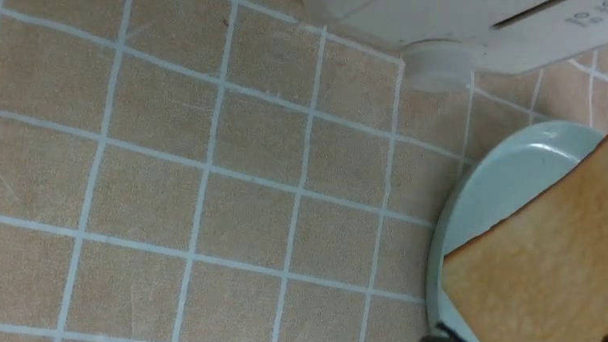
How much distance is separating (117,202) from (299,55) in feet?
0.371

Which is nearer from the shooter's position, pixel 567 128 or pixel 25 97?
pixel 25 97

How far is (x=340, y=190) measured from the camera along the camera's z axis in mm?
347

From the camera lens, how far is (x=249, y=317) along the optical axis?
314 mm

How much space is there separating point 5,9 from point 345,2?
132 millimetres

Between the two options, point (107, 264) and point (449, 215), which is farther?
point (449, 215)

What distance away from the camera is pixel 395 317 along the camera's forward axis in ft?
1.174

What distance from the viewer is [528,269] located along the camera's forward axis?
349mm

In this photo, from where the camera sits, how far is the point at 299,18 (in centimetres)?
34.3

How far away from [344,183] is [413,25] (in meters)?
0.083

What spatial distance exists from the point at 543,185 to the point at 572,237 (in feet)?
0.279

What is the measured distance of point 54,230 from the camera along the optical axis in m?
0.271

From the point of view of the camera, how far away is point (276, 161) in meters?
0.329

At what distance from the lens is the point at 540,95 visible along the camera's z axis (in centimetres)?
43.0

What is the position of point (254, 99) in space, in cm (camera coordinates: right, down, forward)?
(-2.2, -3.2, 32.6)

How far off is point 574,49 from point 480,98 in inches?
3.08

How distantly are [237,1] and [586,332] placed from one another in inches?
8.54

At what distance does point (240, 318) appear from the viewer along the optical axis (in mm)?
312

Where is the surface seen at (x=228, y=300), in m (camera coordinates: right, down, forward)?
(-0.033, 0.057, 0.309)

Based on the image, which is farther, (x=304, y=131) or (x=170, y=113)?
(x=304, y=131)

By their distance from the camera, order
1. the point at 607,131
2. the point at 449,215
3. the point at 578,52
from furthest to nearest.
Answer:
the point at 607,131, the point at 449,215, the point at 578,52

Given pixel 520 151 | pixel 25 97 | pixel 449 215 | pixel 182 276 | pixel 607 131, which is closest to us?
pixel 25 97

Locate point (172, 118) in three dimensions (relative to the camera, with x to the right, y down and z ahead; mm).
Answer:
(-56, -22, 303)
